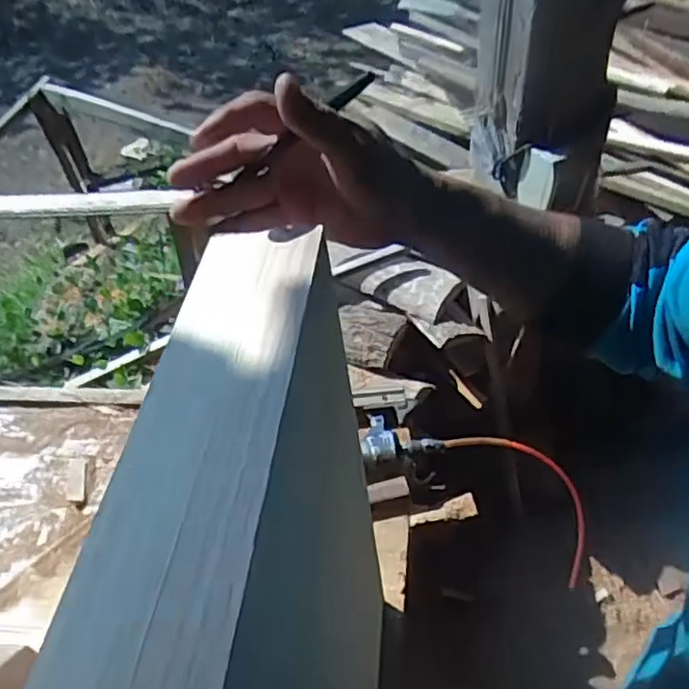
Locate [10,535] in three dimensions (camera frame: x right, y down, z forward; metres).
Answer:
(-0.437, 0.249, 0.839)

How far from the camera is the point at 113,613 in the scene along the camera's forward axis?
0.245 meters

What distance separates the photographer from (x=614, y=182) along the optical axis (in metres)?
1.242

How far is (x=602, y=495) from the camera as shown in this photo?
1.352m

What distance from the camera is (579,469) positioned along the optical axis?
1349 millimetres

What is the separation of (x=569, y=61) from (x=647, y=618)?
1.045m

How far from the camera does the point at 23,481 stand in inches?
34.99

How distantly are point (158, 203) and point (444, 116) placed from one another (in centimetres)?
84.8

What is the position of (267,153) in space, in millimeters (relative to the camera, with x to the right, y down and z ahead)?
(-49, -121, 407)

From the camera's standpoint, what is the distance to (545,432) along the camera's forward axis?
4.357 feet

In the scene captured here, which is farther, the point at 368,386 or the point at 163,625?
the point at 368,386

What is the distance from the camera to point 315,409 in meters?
0.959

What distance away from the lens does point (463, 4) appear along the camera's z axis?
7.742ft

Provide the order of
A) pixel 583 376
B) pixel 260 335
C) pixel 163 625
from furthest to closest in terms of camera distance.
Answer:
1. pixel 583 376
2. pixel 260 335
3. pixel 163 625

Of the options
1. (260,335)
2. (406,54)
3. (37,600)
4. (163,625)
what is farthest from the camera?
(406,54)

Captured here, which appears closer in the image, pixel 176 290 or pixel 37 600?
pixel 37 600

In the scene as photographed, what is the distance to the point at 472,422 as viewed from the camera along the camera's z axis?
4.238ft

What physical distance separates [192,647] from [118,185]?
201.2 centimetres

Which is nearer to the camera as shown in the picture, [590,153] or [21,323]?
[590,153]

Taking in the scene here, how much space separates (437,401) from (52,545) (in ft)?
2.376

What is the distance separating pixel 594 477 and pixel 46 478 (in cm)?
104.9

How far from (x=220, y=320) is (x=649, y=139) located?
1.337m

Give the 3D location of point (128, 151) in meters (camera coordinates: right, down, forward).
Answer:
(-0.781, -0.697, 2.321)
